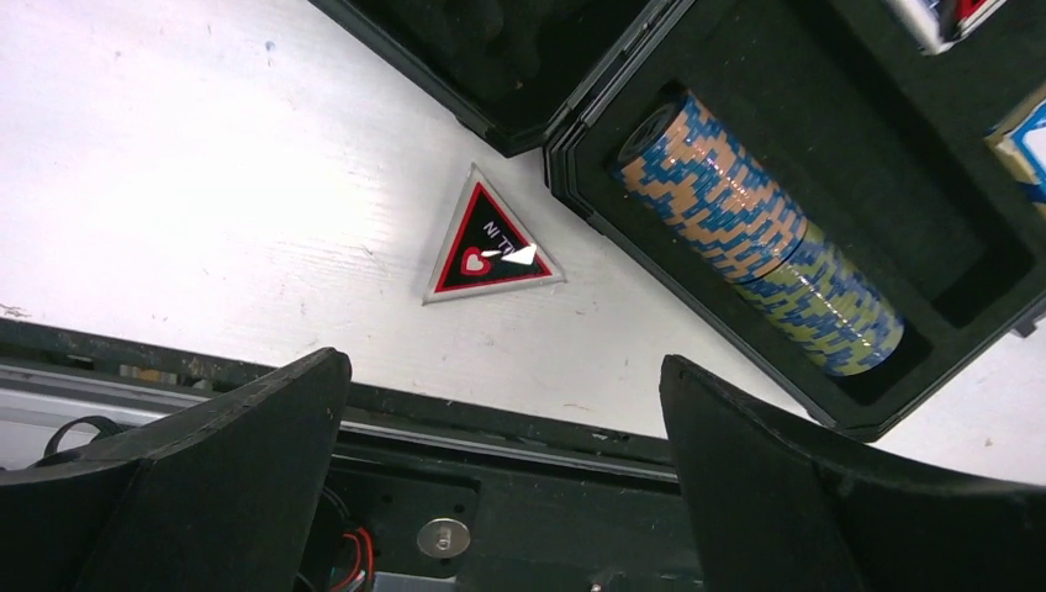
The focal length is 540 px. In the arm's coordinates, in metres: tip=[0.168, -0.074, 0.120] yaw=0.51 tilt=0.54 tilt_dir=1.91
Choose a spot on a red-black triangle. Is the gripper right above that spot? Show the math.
Red-black triangle: pixel (489, 233)
Spot straight below the gripper: (488, 256)
Error right in the image ≈ 0.000 m
Error up in the image ≈ 0.010 m
Image right, in the arm's axes = (cos(yaw), sin(yaw)) = (cos(0.51), sin(0.51)) = (0.873, 0.488)
Image up, in the arm's axes = (-sin(yaw), cos(yaw)) = (-0.488, 0.873)
Move = error right * image right + error up * image up = 0.000 * (0.873, 0.488) + 0.010 * (-0.488, 0.873) = (-0.005, 0.009) m
Target = tip + move = (0.168, -0.074) + (-0.005, 0.009) = (0.163, -0.065) m
Length of the move = sqrt((-0.005)^2 + 0.009^2) = 0.010 m
Lined up (within 0.02 m)? 0.010 < 0.02, so yes
